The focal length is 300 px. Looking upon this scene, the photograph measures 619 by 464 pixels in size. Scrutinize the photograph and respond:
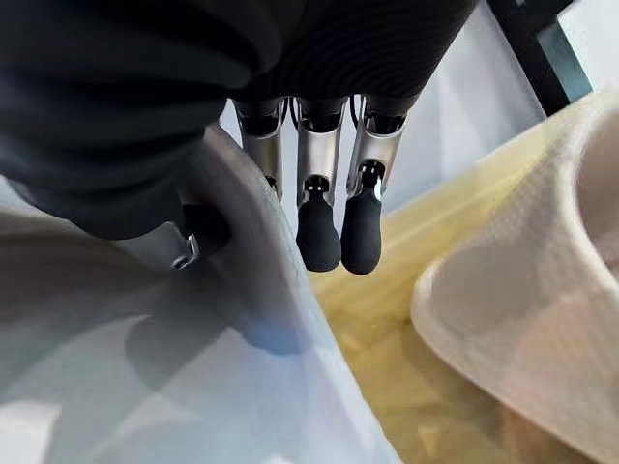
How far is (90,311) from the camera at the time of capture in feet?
0.421

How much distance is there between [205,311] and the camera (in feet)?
0.441

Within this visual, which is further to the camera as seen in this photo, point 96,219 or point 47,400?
point 47,400

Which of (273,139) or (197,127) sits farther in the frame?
(273,139)

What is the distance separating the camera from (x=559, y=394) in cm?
14.8

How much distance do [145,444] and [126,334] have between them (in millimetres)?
42

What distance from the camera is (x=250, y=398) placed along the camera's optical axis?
12.2 cm

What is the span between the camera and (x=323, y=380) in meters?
0.114

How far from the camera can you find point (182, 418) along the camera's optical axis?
11.6 centimetres

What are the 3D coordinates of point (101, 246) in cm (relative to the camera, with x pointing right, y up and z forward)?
(-8.7, 0.0, 13.8)

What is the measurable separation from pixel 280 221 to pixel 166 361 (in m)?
0.076

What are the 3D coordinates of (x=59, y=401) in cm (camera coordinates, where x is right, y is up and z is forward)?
(-8.7, -5.7, 11.2)

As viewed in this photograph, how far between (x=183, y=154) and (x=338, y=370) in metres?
0.091

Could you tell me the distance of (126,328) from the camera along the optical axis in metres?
0.128

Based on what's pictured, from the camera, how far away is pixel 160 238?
8.5 cm

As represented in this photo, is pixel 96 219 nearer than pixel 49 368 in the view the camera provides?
Yes

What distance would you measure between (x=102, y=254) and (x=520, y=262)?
0.189m

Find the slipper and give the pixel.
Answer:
(145,347)
